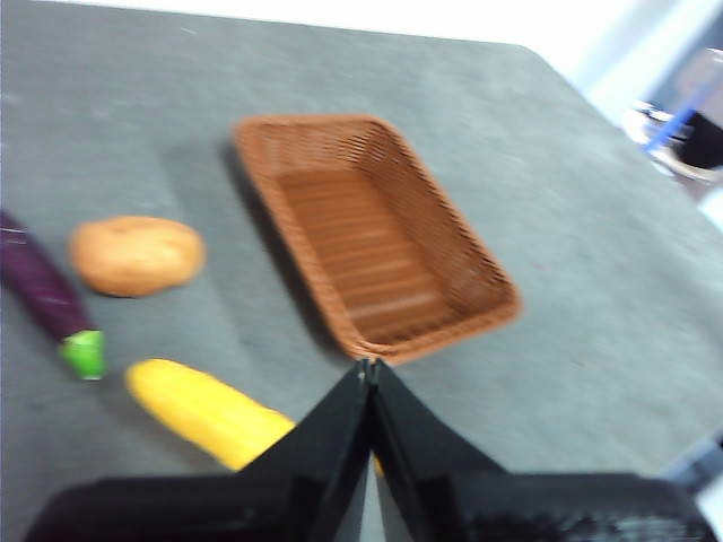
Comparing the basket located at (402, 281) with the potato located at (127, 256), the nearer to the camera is the potato.
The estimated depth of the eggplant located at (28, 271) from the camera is 36 cm.
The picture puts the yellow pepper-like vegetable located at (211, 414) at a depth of 33 cm.
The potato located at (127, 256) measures 6 cm across.
